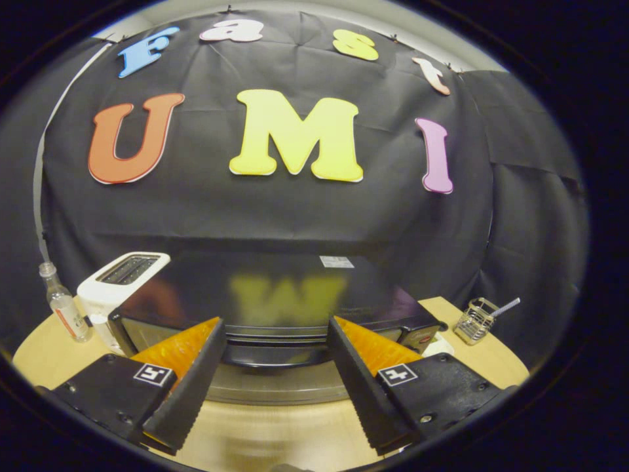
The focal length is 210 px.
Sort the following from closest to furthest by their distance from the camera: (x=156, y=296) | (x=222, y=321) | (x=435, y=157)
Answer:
(x=222, y=321)
(x=156, y=296)
(x=435, y=157)

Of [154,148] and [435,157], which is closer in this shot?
[154,148]

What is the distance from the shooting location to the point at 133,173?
1.210ft

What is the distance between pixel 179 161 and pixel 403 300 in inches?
22.01

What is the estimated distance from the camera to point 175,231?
43.3cm

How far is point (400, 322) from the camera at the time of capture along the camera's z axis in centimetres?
17.8

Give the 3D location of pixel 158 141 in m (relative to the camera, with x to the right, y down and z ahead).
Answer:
(-0.389, -0.290, 0.379)

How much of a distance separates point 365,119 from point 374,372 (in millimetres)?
671

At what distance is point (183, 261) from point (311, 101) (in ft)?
1.876

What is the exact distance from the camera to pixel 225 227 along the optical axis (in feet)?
1.551

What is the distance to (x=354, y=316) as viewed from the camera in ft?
0.608

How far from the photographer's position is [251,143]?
1.526 feet

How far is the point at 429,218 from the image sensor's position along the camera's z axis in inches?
24.82

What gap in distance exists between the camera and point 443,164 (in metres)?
0.584

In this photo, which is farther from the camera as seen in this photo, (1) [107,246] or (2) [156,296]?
(1) [107,246]

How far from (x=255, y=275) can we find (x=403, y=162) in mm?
568

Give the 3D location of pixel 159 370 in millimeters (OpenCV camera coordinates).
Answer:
(-62, 66, 52)

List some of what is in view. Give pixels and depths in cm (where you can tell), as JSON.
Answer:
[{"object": "clear bottle", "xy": [64, 305]}, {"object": "wire basket", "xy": [476, 321]}, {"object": "toaster oven", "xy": [274, 308], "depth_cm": 18.7}, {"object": "small unreadable white label", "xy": [337, 263], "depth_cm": 33.1}, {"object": "table", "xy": [260, 438]}, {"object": "white toaster", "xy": [115, 289], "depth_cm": 18.8}]
